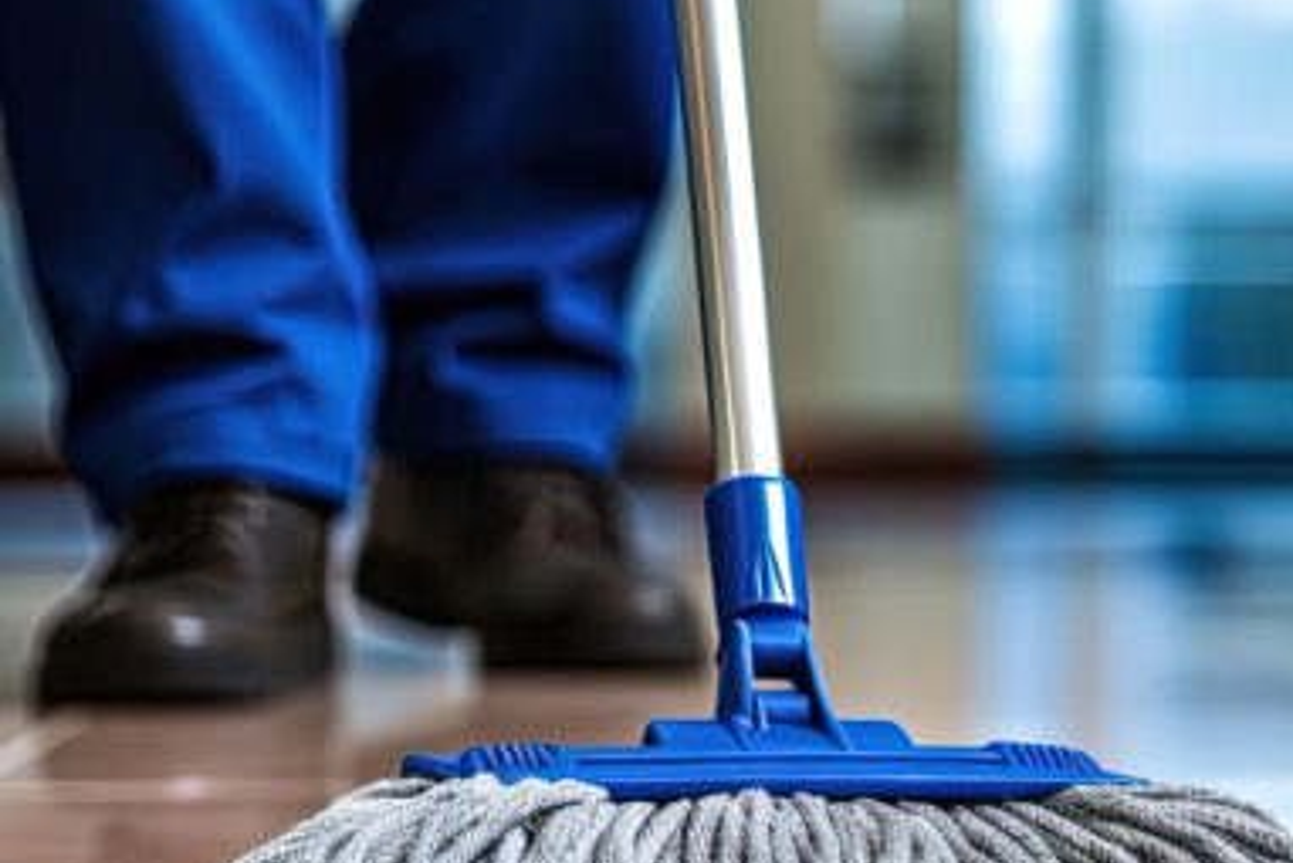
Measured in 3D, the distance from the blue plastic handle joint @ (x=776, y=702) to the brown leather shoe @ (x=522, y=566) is 0.80 metres.
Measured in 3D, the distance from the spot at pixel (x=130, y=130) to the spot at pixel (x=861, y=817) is 0.90 metres.
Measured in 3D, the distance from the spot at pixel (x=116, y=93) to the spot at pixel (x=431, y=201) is 0.27 metres.
